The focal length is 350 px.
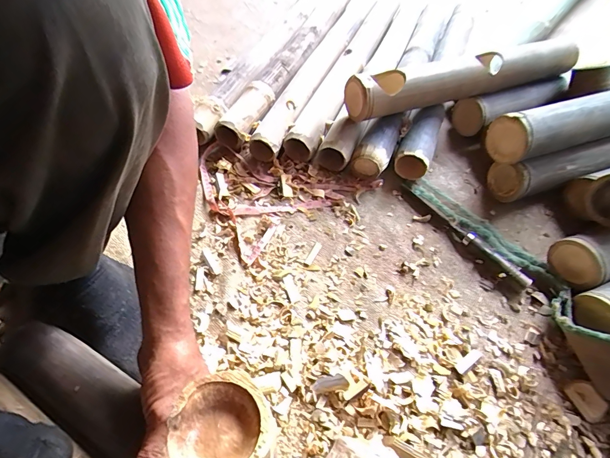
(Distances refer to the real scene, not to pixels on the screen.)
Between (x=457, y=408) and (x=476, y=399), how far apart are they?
0.030 meters

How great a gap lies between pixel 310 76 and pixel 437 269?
445 millimetres

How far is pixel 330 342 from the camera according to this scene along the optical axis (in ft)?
1.512

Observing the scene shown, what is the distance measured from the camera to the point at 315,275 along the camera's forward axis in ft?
1.703

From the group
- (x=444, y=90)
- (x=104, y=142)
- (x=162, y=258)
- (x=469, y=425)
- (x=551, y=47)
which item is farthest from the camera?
(x=551, y=47)

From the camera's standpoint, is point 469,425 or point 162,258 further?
point 469,425

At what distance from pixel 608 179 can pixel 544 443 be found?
0.358 m

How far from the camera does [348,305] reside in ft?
1.635

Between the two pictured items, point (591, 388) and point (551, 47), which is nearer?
point (591, 388)

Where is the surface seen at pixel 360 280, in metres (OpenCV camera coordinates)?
(0.082, 0.076, 0.521)

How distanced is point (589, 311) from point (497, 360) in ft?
0.451

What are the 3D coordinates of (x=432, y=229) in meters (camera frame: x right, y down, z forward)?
(0.207, 0.001, 0.573)

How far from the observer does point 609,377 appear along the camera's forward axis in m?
0.440

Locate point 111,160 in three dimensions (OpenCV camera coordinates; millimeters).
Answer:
(-103, -36, 187)

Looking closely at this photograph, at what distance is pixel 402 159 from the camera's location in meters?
0.598

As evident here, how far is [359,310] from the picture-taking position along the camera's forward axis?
494mm

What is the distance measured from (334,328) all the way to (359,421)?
114 mm

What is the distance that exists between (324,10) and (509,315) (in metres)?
0.760

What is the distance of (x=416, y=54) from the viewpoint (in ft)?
2.426

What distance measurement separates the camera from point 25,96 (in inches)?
5.39

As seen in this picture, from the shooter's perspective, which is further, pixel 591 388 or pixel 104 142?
pixel 591 388

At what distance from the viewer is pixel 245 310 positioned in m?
0.480

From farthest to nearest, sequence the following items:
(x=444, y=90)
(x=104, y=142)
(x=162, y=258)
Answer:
1. (x=444, y=90)
2. (x=162, y=258)
3. (x=104, y=142)
